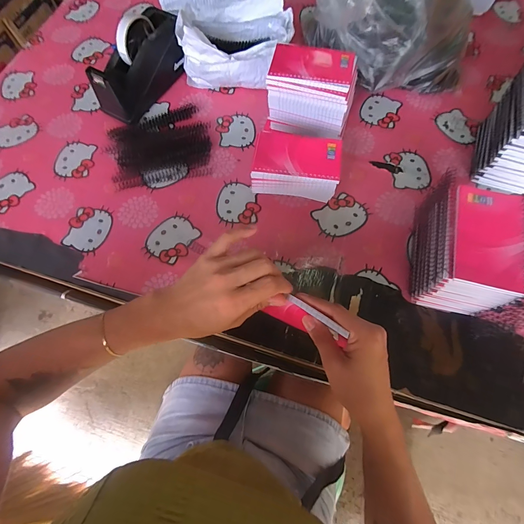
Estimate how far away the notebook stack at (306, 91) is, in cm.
53.1
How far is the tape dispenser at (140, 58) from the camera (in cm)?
57.1
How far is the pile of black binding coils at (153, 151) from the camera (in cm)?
57.1
